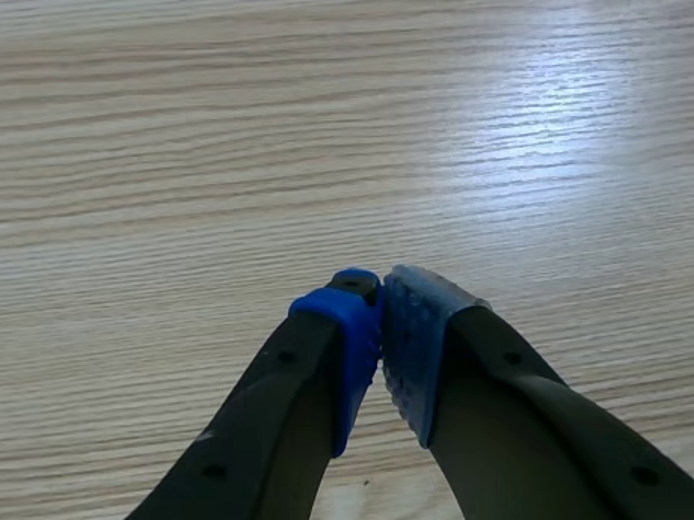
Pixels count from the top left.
> If I drew a straight line from the point at (352, 73) to the point at (587, 454), how long would it be?
A) 254 millimetres B) 171 millimetres
B)
> If I drew a straight line from the point at (320, 112) to the point at (530, 415), how long would it be?
A) 591 millimetres B) 77 millimetres C) 152 millimetres D) 300 millimetres
C)
> If I drew a straight line from the point at (580, 367) to the point at (479, 36), how long would it be?
A) 249 millimetres B) 59 millimetres C) 121 millimetres D) 29 millimetres
C)
> Which is the closer of the two, the point at (580, 58) or the point at (580, 367)?
A) the point at (580, 367) B) the point at (580, 58)
A)
> Quick one: the point at (352, 73) or the point at (587, 454), which is farther out from the camera?
A) the point at (352, 73) B) the point at (587, 454)
A)
> what depth is the point at (530, 415) at
A) 40 millimetres B) 78 millimetres
B)
